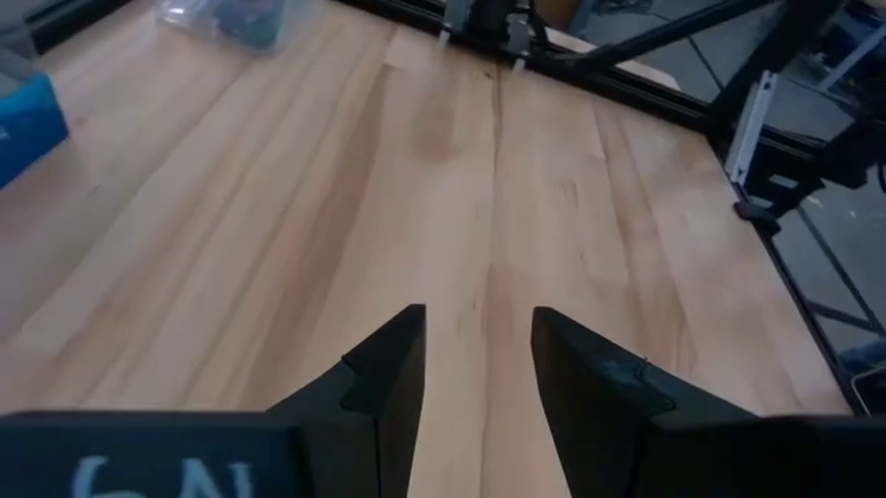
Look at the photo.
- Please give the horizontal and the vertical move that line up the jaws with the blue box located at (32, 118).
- 27.1 cm to the left and 4.0 cm up
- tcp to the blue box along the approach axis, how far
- Approximately 19.4 cm
